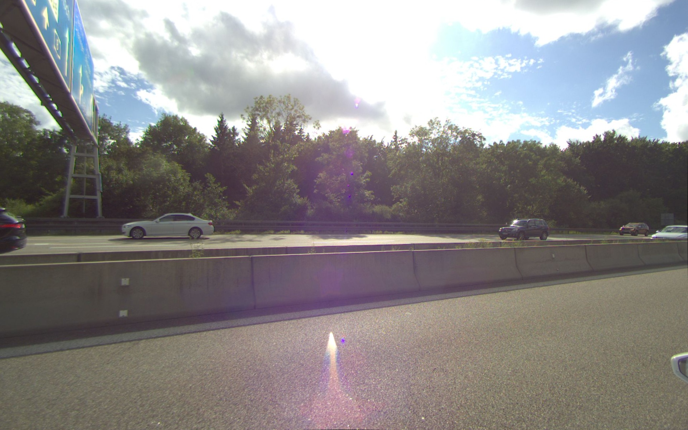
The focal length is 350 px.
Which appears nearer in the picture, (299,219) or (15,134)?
(299,219)

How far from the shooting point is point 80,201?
26262 millimetres

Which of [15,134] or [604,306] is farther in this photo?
[15,134]

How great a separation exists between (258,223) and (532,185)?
41.9 metres

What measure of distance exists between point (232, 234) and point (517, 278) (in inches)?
731

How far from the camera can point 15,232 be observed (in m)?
9.81

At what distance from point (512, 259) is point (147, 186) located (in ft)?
93.9

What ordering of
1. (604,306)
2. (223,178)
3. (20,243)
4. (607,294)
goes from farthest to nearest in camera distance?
(223,178) > (20,243) > (607,294) > (604,306)

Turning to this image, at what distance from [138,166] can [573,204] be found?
60190 mm

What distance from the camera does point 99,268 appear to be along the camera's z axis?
483cm

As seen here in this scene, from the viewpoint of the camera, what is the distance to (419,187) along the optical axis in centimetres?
4278

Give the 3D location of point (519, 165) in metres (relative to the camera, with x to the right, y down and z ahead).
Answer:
(24.97, -7.24, 51.12)

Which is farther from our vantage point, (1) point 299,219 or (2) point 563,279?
(1) point 299,219

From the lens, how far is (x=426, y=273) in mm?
7778

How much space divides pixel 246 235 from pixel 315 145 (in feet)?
157

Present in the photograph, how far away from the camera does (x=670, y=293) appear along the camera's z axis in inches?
296

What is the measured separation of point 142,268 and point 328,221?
3226 centimetres

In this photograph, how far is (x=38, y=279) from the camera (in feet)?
14.8

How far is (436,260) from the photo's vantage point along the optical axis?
8.02 meters

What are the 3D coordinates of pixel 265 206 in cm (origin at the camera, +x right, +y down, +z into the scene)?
(-840, -105, 3653)

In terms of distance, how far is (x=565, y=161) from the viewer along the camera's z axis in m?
75.5

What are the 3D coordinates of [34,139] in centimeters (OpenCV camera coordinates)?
(-3448, -829, 3892)

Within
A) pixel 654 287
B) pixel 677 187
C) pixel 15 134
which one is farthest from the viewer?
pixel 677 187
